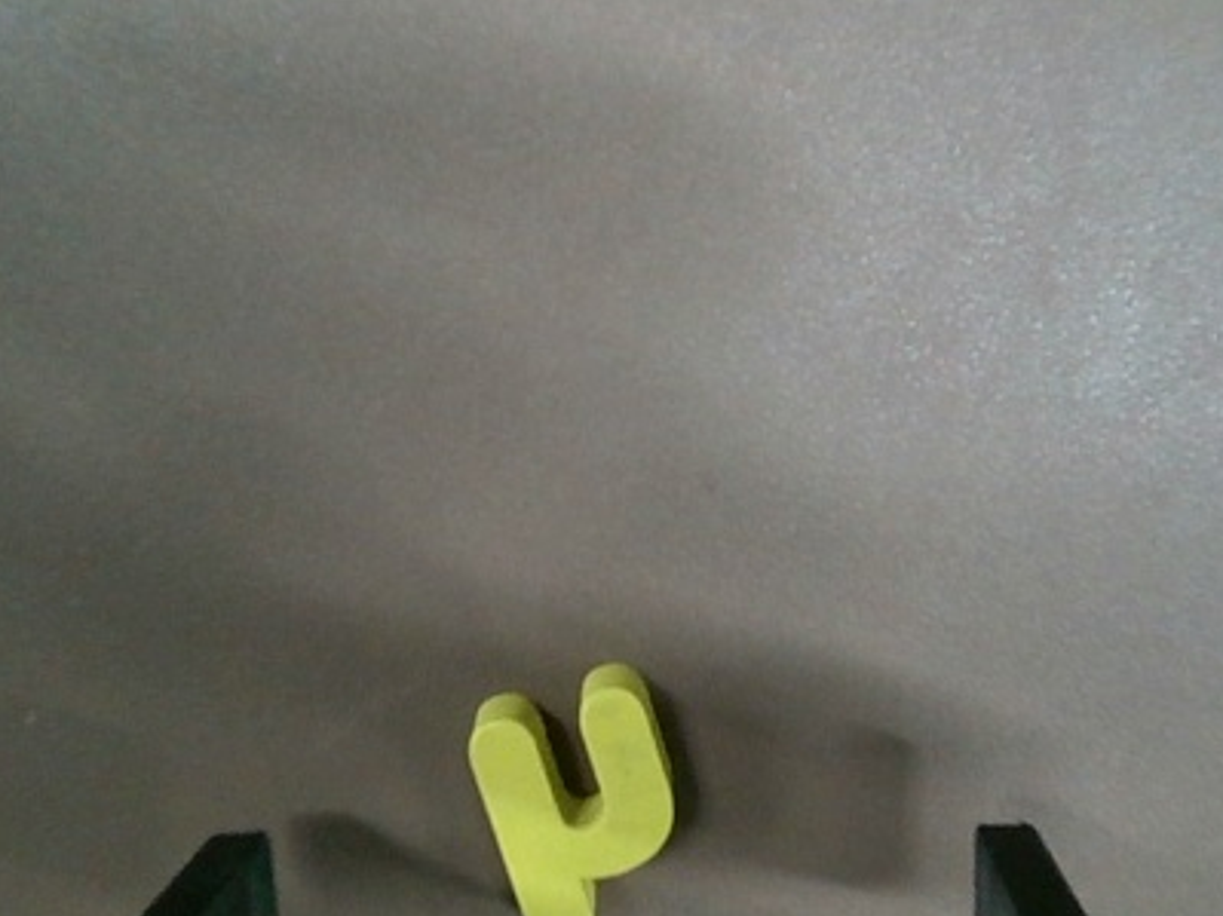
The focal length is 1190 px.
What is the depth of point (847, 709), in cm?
15.9
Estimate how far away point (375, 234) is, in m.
0.145
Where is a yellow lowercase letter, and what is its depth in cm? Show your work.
Pixel: (577, 813)
Opposite edges: (494, 837), (673, 784)
Size in pixels = √((673 − 494)² + (837 − 784)²) = 187 px
Actual size ≈ 2.4 cm
Depth = focal length × actual size ÷ size in pixels = 1190 × 2.4 ÷ 187 = 15.3 cm
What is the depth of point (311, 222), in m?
0.144
